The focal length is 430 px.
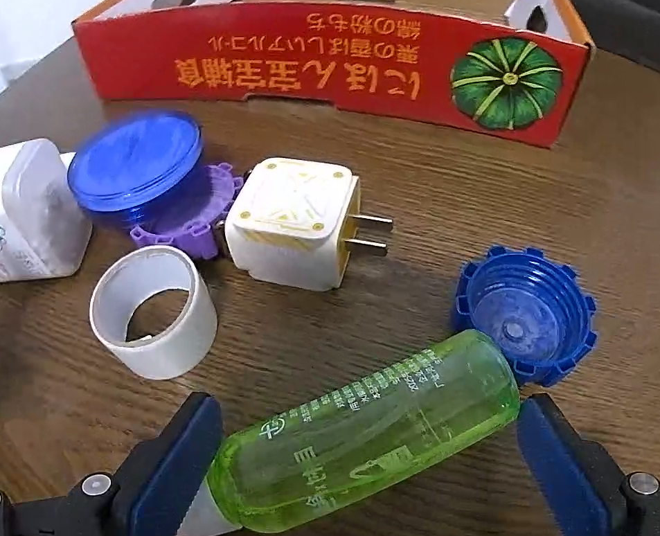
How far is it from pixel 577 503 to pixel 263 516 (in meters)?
0.078

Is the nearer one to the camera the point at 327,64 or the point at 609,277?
the point at 609,277

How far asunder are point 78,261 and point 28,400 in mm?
71

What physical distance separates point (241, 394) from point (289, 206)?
0.069 meters

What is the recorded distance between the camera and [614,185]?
199 mm

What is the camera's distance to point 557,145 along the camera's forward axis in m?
0.219

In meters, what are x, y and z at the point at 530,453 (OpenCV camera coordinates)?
(0.052, 0.049, 0.095)

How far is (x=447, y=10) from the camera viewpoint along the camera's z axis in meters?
0.347

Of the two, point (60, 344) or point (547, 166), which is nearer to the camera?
point (60, 344)

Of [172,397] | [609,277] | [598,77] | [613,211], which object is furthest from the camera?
[598,77]

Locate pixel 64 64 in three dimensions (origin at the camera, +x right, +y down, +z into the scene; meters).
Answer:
(-0.287, -0.215, 0.349)

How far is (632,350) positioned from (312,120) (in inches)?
8.04

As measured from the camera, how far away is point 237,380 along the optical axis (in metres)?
0.146

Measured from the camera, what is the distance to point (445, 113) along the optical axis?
22.0 cm

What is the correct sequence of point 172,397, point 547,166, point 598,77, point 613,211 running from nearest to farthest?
1. point 172,397
2. point 613,211
3. point 547,166
4. point 598,77

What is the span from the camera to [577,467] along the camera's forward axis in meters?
0.069

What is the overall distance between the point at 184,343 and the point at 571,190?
19.8 cm

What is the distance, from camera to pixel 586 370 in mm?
139

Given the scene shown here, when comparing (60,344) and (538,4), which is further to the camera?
(538,4)

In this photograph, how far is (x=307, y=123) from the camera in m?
0.235

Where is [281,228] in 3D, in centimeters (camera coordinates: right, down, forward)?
(-1.7, -1.3, 14.4)

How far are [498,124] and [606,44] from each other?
25.6cm

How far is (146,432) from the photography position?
0.135 meters
